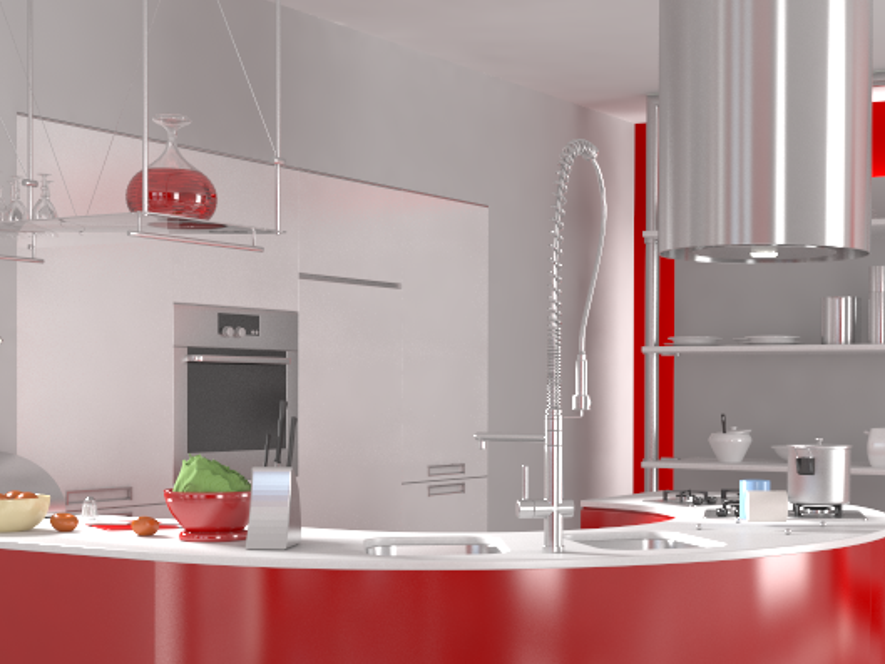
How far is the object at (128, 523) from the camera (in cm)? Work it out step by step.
Edge pixels: (87, 523), (179, 525)
Real size ≈ 23.6 cm
Size in pixels = √((179 − 87)² + (525 − 523)²) = 92 px
Focal length ≈ 1480 px
Distance from the camera = focal length × real size / size in pixels = 1480 × 23.6 / 92 = 379.7 cm
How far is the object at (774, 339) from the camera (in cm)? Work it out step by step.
Edge pixels: (744, 339), (798, 339)
Real size ≈ 23.5 cm
Size in pixels = 798 − 744 = 54 px
Distance from the camera = focal length × real size / size in pixels = 1480 × 23.5 / 54 = 644.1 cm
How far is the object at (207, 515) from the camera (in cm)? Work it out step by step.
Edge pixels: (165, 500), (250, 502)
Real size ≈ 20.0 cm
Size in pixels = √((250 − 165)² + (502 − 500)²) = 85 px
Distance from the camera = focal length × real size / size in pixels = 1480 × 20.0 / 85 = 348.2 cm
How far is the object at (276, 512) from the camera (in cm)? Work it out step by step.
Edge pixels: (275, 465), (273, 549)
Real size ≈ 18.7 cm
Size in pixels = √((275 − 273)² + (549 − 465)²) = 84 px
Distance from the camera = focal length × real size / size in pixels = 1480 × 18.7 / 84 = 329.5 cm
